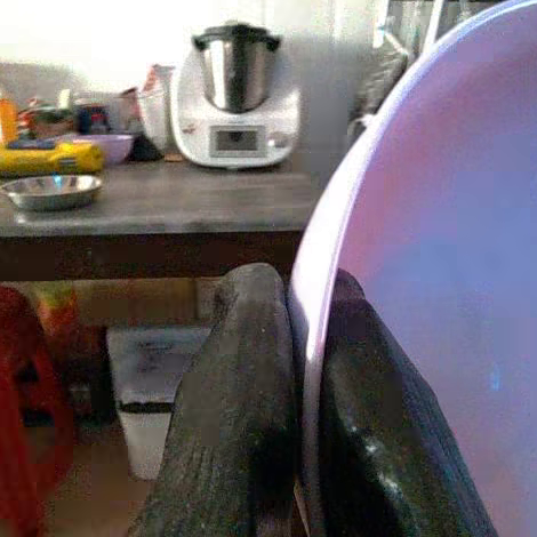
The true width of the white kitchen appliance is 11.1 inches.
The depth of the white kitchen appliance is 39.2 inches.
